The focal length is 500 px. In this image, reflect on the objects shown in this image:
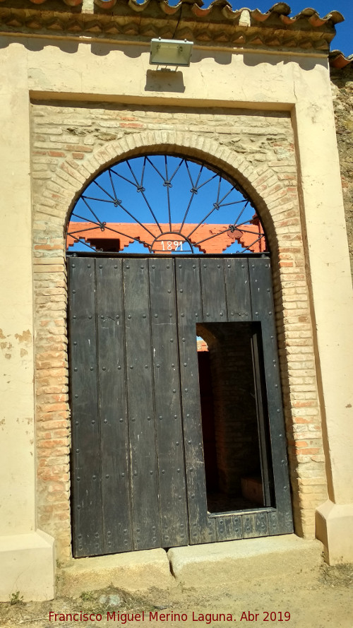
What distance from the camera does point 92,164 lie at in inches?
167

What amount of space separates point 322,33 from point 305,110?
74 cm

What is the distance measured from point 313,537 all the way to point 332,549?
204 millimetres

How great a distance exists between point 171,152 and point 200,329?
16.2ft

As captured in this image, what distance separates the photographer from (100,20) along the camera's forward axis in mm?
4234

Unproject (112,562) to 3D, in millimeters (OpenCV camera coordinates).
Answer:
(-478, 1861, 3725)

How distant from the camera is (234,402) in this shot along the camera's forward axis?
8516 millimetres

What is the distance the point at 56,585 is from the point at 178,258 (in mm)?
2727

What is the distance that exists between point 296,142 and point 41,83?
2.29 metres

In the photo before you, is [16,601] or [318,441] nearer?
[16,601]

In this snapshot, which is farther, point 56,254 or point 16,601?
point 56,254

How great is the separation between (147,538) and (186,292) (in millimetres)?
2045

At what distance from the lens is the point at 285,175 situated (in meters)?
4.54

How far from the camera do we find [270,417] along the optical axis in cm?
432

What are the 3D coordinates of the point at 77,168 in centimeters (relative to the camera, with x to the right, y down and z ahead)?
(-84, -123, 421)

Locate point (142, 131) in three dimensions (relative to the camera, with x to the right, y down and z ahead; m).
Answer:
(-0.30, -1.61, 4.39)

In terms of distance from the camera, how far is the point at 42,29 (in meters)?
4.21

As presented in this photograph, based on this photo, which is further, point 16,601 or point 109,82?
point 109,82

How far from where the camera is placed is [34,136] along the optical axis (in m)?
4.18

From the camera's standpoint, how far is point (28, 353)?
3748 millimetres

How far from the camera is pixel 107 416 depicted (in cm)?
406
